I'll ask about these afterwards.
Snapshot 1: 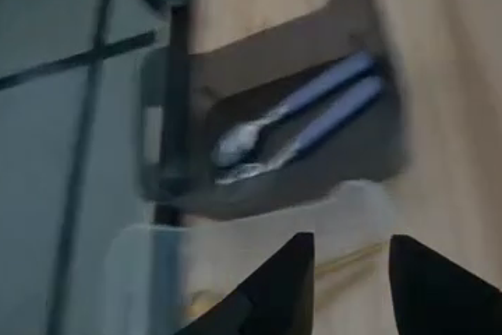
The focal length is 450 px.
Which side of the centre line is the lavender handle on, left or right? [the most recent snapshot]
right
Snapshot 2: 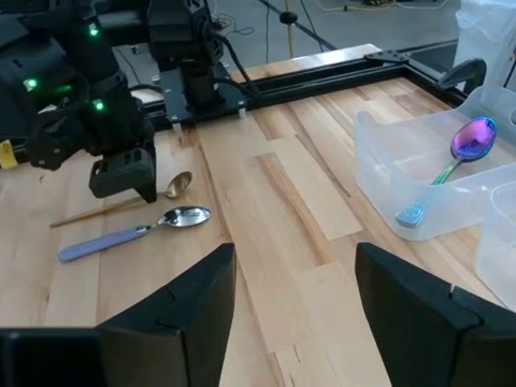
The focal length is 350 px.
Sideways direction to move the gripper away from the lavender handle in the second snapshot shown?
right
